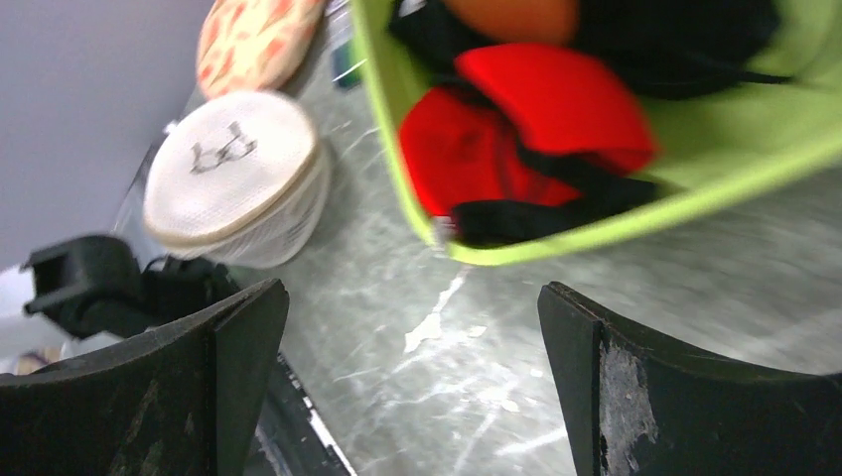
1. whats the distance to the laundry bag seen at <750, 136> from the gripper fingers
0.209 meters
